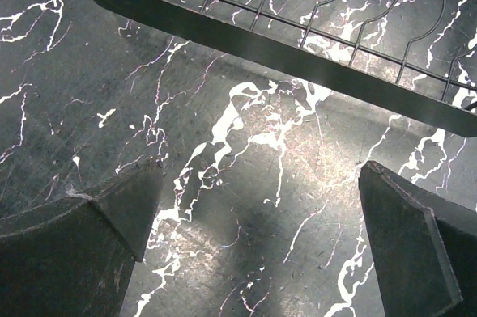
How long is a straight line from the fingertips to the dish rack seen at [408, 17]? Reply in plain English.

roughly 197 mm

